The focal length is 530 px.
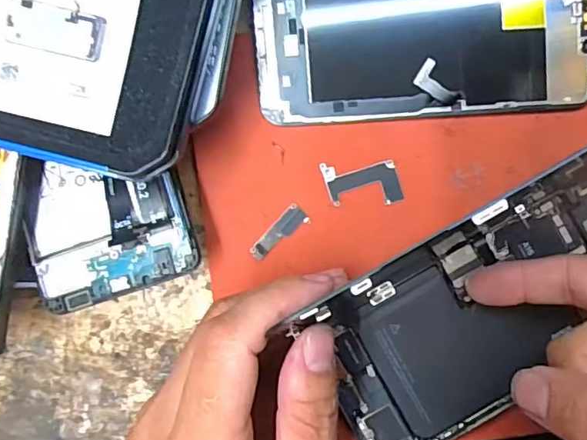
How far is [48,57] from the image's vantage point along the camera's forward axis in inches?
8.02

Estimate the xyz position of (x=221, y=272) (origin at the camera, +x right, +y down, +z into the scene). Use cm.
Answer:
(-3.3, 2.4, 25.3)

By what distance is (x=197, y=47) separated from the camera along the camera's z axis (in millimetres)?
195

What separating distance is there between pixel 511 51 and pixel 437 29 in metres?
0.04

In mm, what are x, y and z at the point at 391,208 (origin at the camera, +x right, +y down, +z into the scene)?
(47, -6, 249)

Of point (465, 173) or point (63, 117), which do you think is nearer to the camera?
point (63, 117)

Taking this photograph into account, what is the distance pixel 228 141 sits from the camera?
0.823ft

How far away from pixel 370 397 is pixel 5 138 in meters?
0.18

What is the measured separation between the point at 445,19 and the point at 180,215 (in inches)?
5.81

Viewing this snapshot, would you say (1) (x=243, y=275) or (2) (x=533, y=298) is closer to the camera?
(2) (x=533, y=298)

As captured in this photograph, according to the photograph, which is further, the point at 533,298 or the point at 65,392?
the point at 65,392

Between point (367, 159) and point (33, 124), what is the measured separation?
0.14 meters

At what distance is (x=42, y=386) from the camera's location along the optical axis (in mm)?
263

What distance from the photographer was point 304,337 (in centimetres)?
19.8

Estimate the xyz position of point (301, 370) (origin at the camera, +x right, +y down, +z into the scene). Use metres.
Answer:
(0.003, 0.055, 0.198)

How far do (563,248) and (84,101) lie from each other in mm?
213

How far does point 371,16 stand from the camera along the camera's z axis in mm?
238

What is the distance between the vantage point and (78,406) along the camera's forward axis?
264 millimetres

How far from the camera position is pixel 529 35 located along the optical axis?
0.768ft

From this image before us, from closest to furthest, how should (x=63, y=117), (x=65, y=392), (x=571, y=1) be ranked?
1. (x=63, y=117)
2. (x=571, y=1)
3. (x=65, y=392)

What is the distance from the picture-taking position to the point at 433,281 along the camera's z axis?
24.3cm

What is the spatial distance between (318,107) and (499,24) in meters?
0.09

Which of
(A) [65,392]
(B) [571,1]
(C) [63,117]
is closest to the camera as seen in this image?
(C) [63,117]
